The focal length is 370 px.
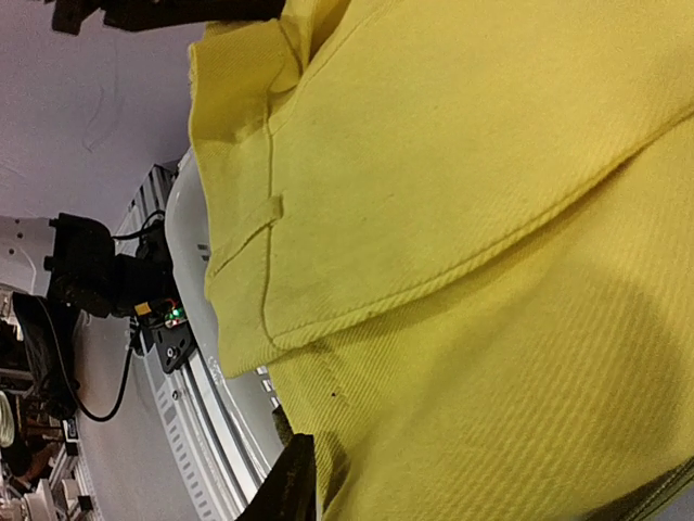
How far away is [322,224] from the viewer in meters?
0.118

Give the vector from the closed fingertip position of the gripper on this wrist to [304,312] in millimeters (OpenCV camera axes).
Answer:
(-14, -37, 13)

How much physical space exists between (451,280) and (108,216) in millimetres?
618

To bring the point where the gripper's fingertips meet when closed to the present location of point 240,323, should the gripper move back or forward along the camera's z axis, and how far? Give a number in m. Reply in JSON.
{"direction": "forward", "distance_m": 0.031}

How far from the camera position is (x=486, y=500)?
2.08 inches

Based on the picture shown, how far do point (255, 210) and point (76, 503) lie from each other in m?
0.789

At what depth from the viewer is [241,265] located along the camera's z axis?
13.6cm

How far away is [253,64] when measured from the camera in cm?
15.2

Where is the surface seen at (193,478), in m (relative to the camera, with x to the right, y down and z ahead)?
(-0.161, 0.227, 0.313)

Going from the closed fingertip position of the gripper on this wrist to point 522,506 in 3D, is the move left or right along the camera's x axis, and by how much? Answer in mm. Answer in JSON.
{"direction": "right", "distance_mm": 28}

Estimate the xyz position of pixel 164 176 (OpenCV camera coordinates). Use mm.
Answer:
(-282, -125, 507)

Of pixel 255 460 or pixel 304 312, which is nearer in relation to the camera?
pixel 304 312

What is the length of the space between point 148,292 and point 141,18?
0.306 m

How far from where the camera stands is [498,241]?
0.248 ft

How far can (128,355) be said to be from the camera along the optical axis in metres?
0.421

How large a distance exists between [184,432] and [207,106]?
32.7cm

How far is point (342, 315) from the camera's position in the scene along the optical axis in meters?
0.097

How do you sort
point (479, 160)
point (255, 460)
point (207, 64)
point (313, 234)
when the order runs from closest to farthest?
point (479, 160), point (313, 234), point (207, 64), point (255, 460)

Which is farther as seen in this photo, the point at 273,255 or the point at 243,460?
the point at 243,460

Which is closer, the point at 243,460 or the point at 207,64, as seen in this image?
the point at 207,64

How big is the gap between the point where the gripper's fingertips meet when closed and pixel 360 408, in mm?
11

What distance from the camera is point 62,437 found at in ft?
1.675

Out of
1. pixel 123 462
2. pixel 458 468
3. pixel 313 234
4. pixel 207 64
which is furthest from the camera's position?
pixel 123 462

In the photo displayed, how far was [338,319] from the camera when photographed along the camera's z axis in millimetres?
97

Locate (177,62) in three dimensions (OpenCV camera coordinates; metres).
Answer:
(-0.234, -0.267, 0.417)

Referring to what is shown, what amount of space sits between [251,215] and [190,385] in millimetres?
276

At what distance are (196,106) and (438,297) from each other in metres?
0.139
